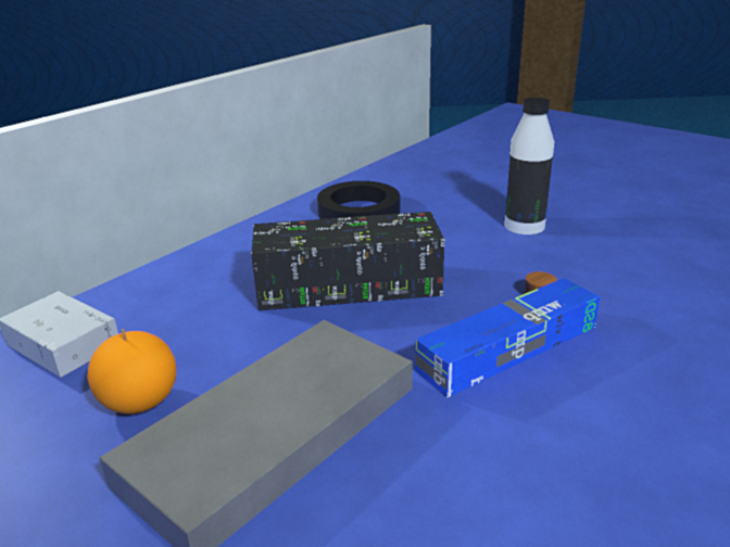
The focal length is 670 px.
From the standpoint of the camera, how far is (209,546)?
0.44 meters

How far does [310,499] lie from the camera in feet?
1.58

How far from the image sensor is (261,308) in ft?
2.31

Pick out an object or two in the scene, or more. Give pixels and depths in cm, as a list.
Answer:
- bottle (529, 169): 80.6 cm
- box (347, 261): 68.7 cm

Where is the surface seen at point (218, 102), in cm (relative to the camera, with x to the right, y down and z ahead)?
(-23.1, -27.1, 107.0)

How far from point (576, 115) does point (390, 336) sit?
32.68 inches

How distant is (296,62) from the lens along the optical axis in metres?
1.17

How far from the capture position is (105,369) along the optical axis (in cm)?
53.3

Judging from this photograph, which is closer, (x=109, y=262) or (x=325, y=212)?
(x=325, y=212)

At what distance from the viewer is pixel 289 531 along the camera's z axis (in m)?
0.46

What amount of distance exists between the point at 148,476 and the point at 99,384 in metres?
0.11

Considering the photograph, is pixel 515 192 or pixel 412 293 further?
pixel 515 192

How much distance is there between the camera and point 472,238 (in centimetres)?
84.1

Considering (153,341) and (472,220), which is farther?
(472,220)

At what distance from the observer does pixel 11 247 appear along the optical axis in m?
0.88

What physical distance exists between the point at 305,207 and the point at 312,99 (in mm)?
370

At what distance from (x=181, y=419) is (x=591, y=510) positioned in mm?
304

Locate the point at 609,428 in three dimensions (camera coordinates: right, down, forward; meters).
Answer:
(0.195, 0.123, 0.535)
